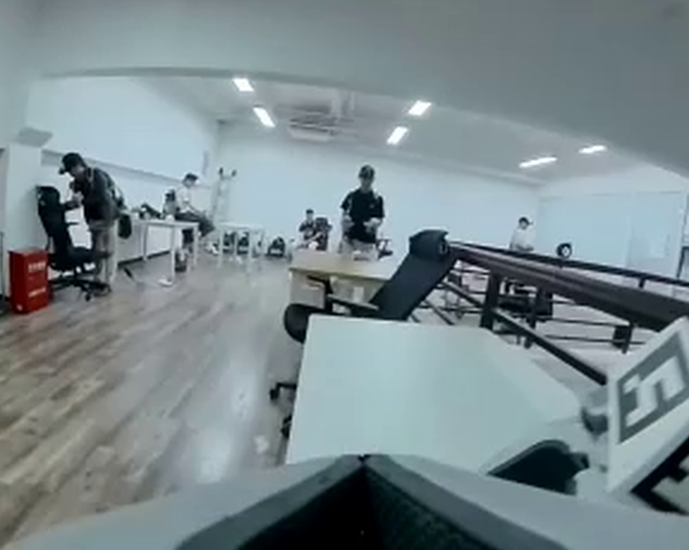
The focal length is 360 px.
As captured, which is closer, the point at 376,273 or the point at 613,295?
the point at 613,295

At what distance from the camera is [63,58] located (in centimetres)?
252.5

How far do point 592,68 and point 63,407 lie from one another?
15.351 ft

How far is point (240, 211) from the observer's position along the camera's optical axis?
578.6 cm

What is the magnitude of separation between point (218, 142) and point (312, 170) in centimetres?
161.9

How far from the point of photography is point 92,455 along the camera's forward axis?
51.54 inches

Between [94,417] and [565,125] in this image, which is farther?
[565,125]

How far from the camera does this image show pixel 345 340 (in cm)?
94.8

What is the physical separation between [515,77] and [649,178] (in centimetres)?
425.0

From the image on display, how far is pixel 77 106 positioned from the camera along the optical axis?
337.1 centimetres

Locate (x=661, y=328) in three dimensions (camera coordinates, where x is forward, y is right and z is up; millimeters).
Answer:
(595, 660, -108)

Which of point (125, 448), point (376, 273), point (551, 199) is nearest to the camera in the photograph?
point (125, 448)

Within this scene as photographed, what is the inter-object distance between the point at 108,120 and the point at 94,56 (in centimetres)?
166.6

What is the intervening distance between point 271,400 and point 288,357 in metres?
0.709

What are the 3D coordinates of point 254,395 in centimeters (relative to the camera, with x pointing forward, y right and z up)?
(215.0, -56.3, -74.9)

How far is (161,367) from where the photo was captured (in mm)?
2280

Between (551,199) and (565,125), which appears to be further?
(551,199)

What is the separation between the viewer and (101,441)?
4.647 ft

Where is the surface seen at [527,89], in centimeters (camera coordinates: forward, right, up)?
(272.6, 156.4, 162.6)

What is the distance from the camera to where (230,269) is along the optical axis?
6162mm

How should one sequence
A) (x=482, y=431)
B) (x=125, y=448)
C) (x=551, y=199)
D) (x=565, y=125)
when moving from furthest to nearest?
1. (x=551, y=199)
2. (x=565, y=125)
3. (x=125, y=448)
4. (x=482, y=431)

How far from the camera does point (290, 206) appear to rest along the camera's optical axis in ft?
19.063

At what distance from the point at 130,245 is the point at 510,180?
6.112 meters
